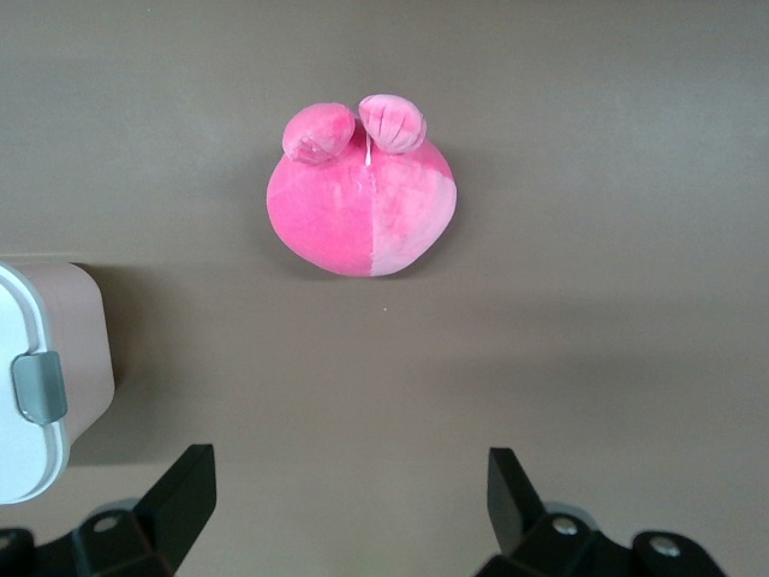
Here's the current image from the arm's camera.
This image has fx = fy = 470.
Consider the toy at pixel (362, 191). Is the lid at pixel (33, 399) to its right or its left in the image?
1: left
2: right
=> 1
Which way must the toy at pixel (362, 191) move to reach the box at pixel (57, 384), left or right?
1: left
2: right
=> 1
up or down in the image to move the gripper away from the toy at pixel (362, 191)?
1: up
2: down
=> 2
